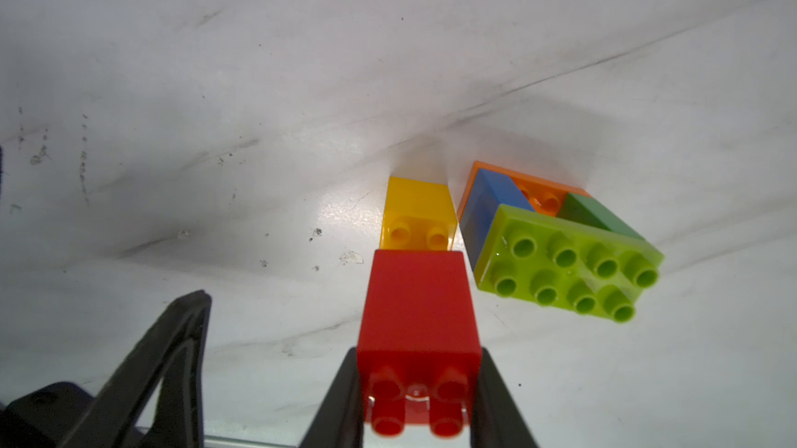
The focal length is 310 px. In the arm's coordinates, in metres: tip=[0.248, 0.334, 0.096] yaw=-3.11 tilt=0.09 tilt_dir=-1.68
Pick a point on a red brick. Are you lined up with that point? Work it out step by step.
Red brick: pixel (418, 304)
Where the gripper would land: (418, 371)
Gap right in the picture ~ 0.000 m
Gap up in the picture ~ 0.025 m
Picture right, in the arm's axes = (cos(yaw), sin(yaw)) = (cos(-3.11), sin(-3.11)) = (-1.000, -0.032)
Picture up, in the arm's axes = (-sin(yaw), cos(yaw)) = (0.032, -1.000)
Move = gap right * picture right + gap up * picture up = 0.000 * (-1.000, -0.032) + 0.025 * (0.032, -1.000) = (0.001, -0.025) m
Target = tip + move = (0.248, 0.334) + (0.001, -0.025) = (0.249, 0.309) m
Distance to move = sqrt(0.001**2 + (-0.025)**2) = 0.025 m
Lined up (within 0.02 m)? 0.025 >= 0.02, so no
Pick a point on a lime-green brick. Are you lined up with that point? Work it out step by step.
Lime-green brick: pixel (571, 261)
Where the gripper would land: (418, 371)
Gap right in the picture ~ 0.055 m
Gap up in the picture ~ 0.022 m
Picture right, in the arm's axes = (cos(yaw), sin(yaw)) = (cos(-3.11), sin(-3.11)) = (-1.000, -0.032)
Picture up, in the arm's axes = (-sin(yaw), cos(yaw)) = (0.032, -1.000)
Move = gap right * picture right + gap up * picture up = 0.055 * (-1.000, -0.032) + 0.022 * (0.032, -1.000) = (-0.054, -0.024) m
Target = tip + move = (0.248, 0.334) + (-0.054, -0.024) = (0.194, 0.310) m
Distance to move = sqrt((-0.054)**2 + (-0.024)**2) = 0.059 m
Lined up (within 0.02 m)? 0.059 >= 0.02, so no
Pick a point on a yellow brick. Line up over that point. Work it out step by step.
Yellow brick: pixel (418, 213)
Where the gripper would land: (418, 371)
Gap right in the picture ~ 0.000 m
Gap up in the picture ~ 0.030 m
Picture right, in the arm's axes = (cos(yaw), sin(yaw)) = (cos(-3.11), sin(-3.11)) = (-1.000, -0.032)
Picture up, in the arm's axes = (-sin(yaw), cos(yaw)) = (0.032, -1.000)
Move = gap right * picture right + gap up * picture up = 0.000 * (-1.000, -0.032) + 0.030 * (0.032, -1.000) = (0.001, -0.030) m
Target = tip + move = (0.248, 0.334) + (0.001, -0.030) = (0.249, 0.304) m
Distance to move = sqrt(0.001**2 + (-0.030)**2) = 0.030 m
Already lined up (within 0.02 m)? 0.030 >= 0.02, so no
